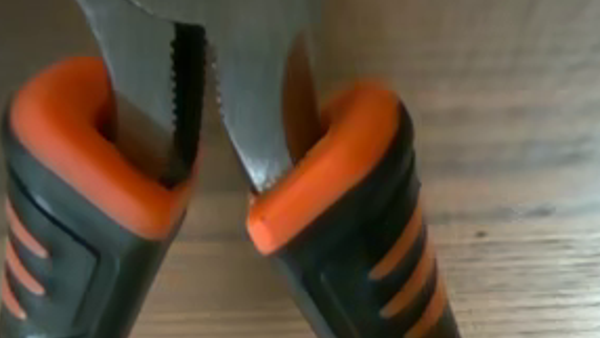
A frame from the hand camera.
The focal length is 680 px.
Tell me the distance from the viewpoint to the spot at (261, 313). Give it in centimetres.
Maybe 13.3 cm.

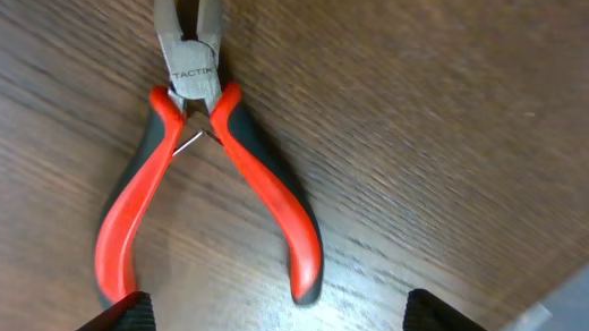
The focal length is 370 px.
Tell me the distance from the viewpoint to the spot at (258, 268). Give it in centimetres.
Maybe 13.6 cm.

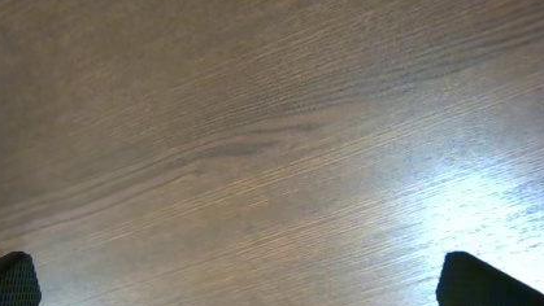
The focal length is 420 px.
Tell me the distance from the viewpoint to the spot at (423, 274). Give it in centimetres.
Maybe 36.0 cm.

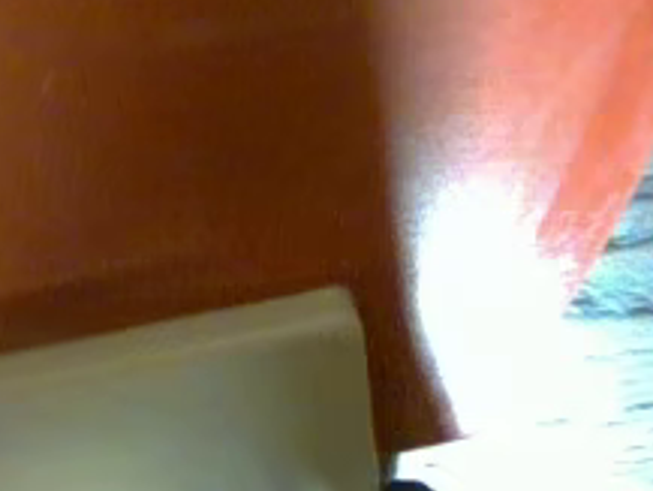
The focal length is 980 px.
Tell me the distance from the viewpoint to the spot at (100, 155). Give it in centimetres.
Maybe 7.4 cm.

